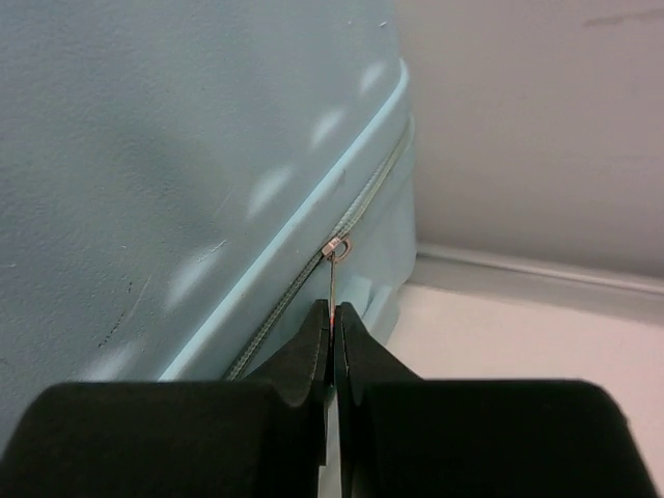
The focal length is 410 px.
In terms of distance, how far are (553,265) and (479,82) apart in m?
0.137

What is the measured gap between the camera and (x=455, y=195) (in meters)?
0.281

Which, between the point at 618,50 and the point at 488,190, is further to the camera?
the point at 488,190

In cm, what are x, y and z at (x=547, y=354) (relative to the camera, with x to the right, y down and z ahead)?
(12.0, 5.9, 23.0)

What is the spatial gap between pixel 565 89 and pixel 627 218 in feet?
0.307

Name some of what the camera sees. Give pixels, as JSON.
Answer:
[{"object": "zipper track", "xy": [265, 328]}]

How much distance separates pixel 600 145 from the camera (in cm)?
22.2

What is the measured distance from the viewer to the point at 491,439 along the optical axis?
0.105ft

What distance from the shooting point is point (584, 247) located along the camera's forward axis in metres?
0.269

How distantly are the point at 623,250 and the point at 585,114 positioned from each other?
0.101 metres

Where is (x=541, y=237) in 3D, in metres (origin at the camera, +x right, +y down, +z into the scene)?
(0.139, -0.009, 0.277)

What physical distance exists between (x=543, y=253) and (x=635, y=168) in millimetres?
80

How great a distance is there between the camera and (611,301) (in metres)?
0.249

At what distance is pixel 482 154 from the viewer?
0.827 feet

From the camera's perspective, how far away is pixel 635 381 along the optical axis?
0.690 ft

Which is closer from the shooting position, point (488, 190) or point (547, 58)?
point (547, 58)

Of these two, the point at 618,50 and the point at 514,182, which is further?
the point at 514,182

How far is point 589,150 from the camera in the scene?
226 mm
